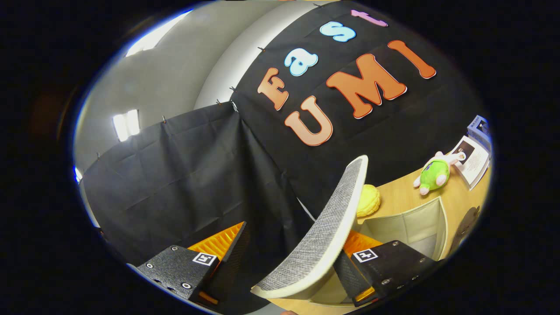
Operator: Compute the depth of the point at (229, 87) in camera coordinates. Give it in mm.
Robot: 1275 mm
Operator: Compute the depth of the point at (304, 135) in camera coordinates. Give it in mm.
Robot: 902 mm
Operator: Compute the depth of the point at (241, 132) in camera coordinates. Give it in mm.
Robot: 1184 mm
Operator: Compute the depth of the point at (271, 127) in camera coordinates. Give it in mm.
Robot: 1067 mm
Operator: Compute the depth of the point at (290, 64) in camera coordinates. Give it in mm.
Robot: 719 mm
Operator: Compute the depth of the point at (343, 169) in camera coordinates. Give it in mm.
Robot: 815 mm
